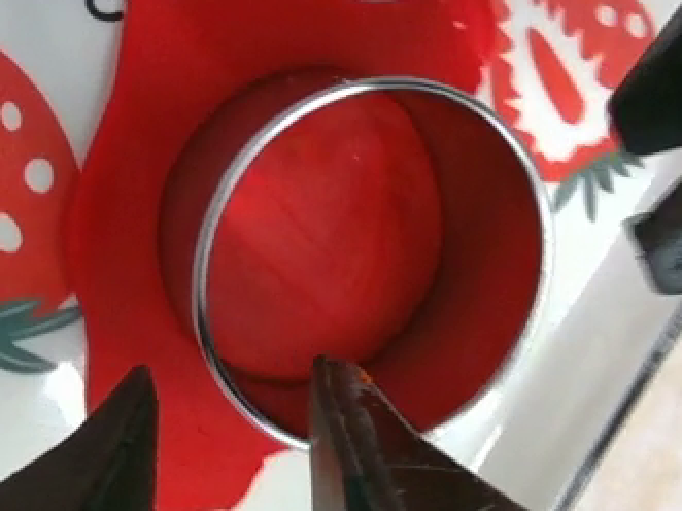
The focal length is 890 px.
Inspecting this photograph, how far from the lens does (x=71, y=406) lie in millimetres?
173

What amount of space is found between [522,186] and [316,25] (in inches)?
1.98

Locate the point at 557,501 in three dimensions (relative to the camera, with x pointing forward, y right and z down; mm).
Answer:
(245, 57, 66)

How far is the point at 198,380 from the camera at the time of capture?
0.603 ft

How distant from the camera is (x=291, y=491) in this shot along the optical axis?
0.202 m

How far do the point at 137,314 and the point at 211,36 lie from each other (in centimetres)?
5.6

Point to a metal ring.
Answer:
(207,237)

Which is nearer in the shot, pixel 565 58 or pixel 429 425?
pixel 429 425

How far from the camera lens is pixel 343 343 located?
0.191 m

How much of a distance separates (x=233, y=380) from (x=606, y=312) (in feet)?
0.344

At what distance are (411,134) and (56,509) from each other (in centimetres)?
12.0

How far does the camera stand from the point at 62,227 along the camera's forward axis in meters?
0.163

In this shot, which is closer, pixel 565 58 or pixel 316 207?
pixel 316 207

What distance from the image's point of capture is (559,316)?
22.5 cm

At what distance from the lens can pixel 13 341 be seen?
0.538 ft

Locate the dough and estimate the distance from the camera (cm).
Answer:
[182, 83], 16.6 cm

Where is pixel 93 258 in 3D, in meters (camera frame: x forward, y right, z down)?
(0.167, -0.048, 0.001)

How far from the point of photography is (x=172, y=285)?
169 millimetres

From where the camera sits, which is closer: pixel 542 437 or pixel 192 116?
pixel 192 116
